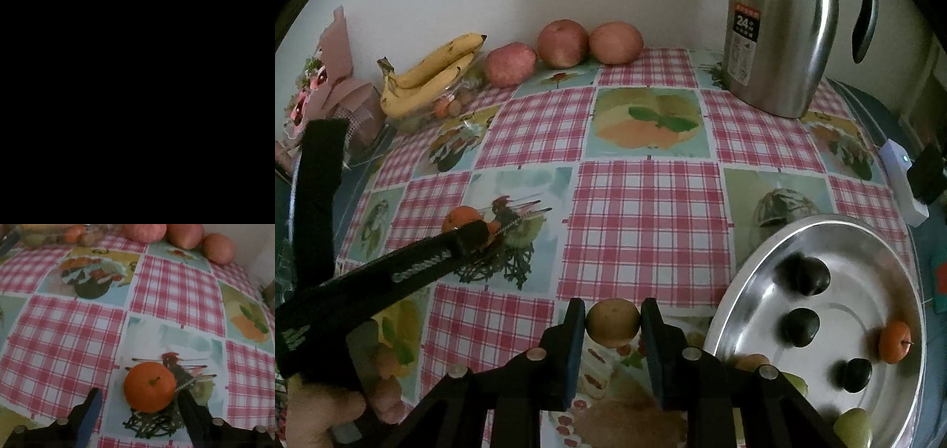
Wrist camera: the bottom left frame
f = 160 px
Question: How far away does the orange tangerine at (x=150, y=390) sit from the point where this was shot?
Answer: About 4.0 in.

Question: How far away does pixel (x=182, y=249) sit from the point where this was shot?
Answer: About 10.5 in.

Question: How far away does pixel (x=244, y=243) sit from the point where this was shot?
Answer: About 10.1 in.

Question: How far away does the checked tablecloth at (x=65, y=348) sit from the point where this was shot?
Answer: About 5.3 in.

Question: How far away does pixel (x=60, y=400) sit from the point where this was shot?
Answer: About 4.4 in.

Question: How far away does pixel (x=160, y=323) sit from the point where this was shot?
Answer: About 6.5 in.

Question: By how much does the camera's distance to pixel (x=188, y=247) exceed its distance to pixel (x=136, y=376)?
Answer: About 5.9 in.

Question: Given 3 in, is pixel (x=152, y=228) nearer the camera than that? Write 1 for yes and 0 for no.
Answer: 0

